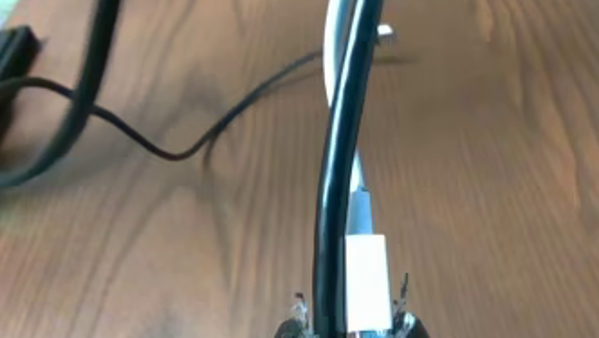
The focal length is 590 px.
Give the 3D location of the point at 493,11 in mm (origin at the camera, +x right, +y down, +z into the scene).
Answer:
(147, -118, 430)

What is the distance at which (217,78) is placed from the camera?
454mm

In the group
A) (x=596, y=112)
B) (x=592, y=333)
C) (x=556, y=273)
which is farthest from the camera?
(x=596, y=112)

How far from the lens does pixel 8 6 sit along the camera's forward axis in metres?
0.944

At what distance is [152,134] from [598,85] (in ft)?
0.977

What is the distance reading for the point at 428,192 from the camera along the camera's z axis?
32.1 centimetres

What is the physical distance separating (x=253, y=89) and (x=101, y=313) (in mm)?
190

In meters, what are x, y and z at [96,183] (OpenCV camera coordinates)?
(-0.134, 0.009, 0.399)

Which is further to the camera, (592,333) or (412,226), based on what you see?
(412,226)

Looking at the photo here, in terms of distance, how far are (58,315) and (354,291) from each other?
27.8cm

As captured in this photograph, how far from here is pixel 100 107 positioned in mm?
457

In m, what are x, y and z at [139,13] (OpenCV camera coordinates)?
(-0.151, -0.148, 0.567)

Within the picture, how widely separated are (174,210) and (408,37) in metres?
0.213

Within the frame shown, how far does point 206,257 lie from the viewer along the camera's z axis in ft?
1.077

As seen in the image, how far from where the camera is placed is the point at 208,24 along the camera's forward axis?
0.520 m

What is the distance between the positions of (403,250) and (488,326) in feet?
0.192

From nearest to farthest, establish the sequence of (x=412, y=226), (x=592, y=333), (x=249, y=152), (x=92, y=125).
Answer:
(x=592, y=333), (x=412, y=226), (x=249, y=152), (x=92, y=125)

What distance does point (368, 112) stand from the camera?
14.98 inches

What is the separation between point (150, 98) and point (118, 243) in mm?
142

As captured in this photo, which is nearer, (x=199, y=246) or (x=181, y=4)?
(x=199, y=246)

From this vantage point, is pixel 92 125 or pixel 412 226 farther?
pixel 92 125

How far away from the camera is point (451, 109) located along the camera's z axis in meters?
0.364

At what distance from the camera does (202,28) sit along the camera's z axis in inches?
20.37
